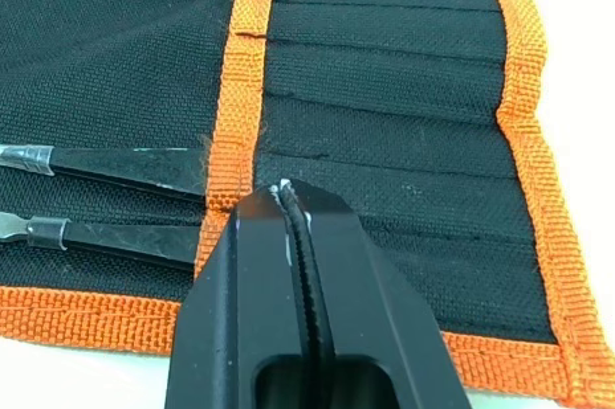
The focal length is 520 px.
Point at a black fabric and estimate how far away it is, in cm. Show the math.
Pixel: (385, 48)
Edges: (263, 121), (502, 82)
Size in the image = √((502 - 263)² + (121 - 82)²) = 242 px
Real size ≈ 5.7 cm
Distance from the camera = focal length · real size / size in the image = 520 · 5.7 / 242 = 12.2 cm
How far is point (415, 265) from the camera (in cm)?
9.9
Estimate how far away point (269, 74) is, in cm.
12.2
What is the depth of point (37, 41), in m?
0.133
